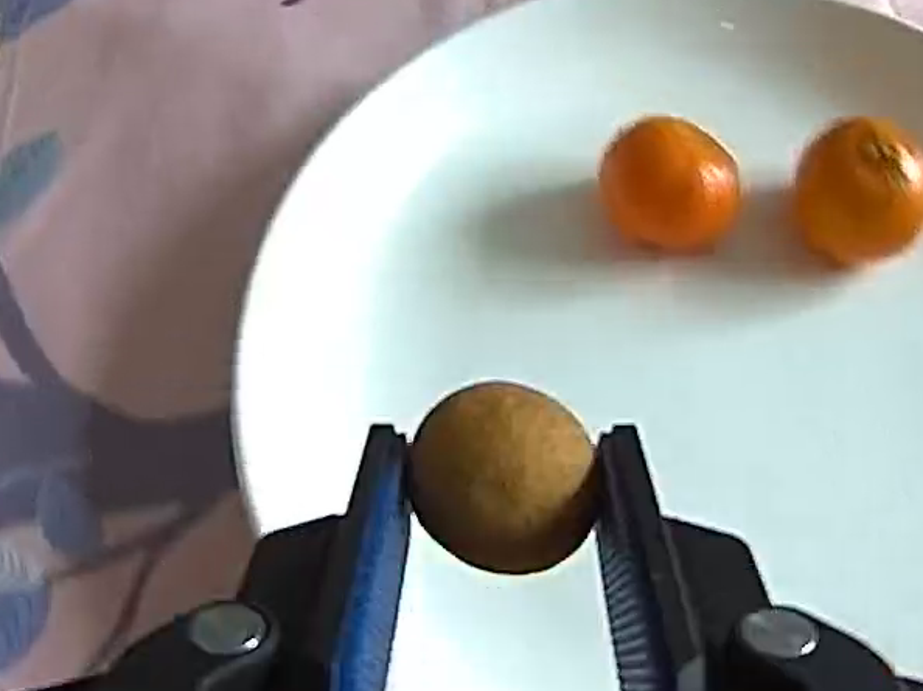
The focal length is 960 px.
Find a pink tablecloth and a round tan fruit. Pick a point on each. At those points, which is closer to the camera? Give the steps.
Pink tablecloth: at (0, 31), depth ≈ 32.0 cm
Round tan fruit: at (505, 497), depth ≈ 10.8 cm
Compare the depths: 10.8 < 32.0
Closer to the camera: round tan fruit
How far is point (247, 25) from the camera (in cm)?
31.5
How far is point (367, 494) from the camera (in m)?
0.10
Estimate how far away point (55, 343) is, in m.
0.25
